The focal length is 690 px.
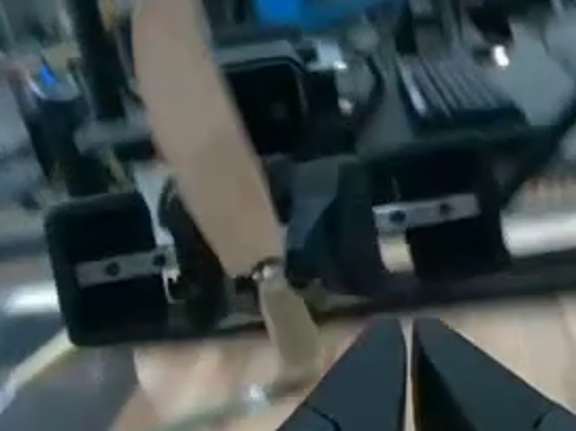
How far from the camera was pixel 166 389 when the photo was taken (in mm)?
646

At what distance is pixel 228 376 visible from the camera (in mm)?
641

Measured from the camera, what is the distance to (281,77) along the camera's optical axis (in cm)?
29.3

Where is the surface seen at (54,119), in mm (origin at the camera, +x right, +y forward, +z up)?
(-672, 2058, 276)

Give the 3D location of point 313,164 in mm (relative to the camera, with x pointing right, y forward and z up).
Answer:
(11, 272, 20)

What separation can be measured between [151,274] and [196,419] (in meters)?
0.321

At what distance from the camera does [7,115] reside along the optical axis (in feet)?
17.464

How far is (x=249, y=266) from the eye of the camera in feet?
0.664

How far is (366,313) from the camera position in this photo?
0.681 metres

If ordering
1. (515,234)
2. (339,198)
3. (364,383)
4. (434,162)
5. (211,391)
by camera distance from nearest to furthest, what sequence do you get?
(364,383)
(339,198)
(434,162)
(211,391)
(515,234)

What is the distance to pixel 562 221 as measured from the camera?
0.762m

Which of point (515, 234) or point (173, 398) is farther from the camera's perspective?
point (515, 234)

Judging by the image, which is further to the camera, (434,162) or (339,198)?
(434,162)

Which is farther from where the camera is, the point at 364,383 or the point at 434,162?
the point at 434,162

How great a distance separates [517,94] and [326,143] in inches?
32.50

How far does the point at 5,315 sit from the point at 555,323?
59.6 centimetres

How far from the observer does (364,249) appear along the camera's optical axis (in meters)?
0.275

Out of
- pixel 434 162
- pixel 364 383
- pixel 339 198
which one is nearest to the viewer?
pixel 364 383

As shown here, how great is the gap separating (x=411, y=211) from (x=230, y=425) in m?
0.342

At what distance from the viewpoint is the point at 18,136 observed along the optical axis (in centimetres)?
534.8

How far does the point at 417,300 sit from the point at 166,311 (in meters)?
0.403

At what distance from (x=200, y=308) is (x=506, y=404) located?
0.215m

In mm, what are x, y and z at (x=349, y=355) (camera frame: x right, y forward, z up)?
(8, 88, -18)
